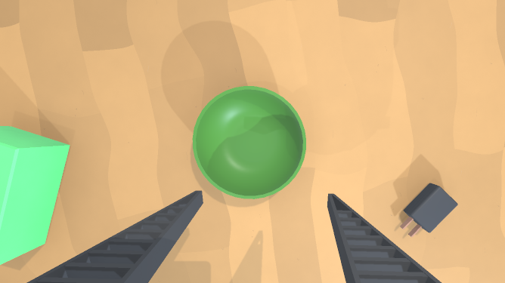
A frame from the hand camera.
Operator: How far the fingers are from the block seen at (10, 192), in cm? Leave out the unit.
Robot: 22.9
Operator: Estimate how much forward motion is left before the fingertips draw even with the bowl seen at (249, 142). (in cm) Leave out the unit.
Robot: 12.0
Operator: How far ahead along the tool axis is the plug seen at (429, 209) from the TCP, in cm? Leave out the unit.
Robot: 10.2
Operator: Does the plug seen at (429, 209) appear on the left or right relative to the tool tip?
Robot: right
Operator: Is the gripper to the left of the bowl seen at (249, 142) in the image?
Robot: nope
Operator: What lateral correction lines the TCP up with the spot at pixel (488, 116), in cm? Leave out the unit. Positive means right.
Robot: 22.1
